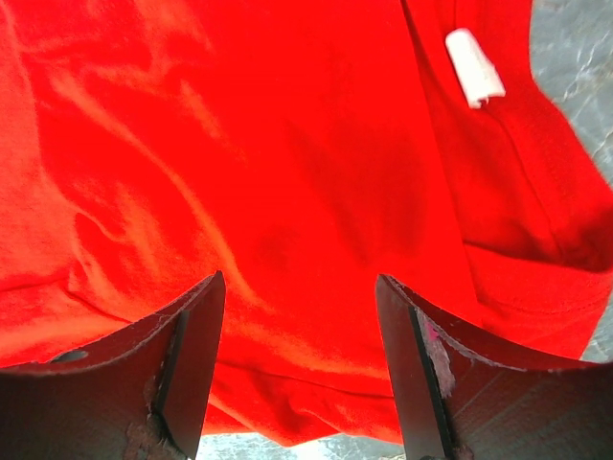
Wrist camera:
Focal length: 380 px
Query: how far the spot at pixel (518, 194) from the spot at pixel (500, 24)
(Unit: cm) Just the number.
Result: 6.4
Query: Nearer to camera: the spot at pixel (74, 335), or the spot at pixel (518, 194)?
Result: spot at pixel (518, 194)
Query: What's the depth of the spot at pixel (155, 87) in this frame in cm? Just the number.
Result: 15.5
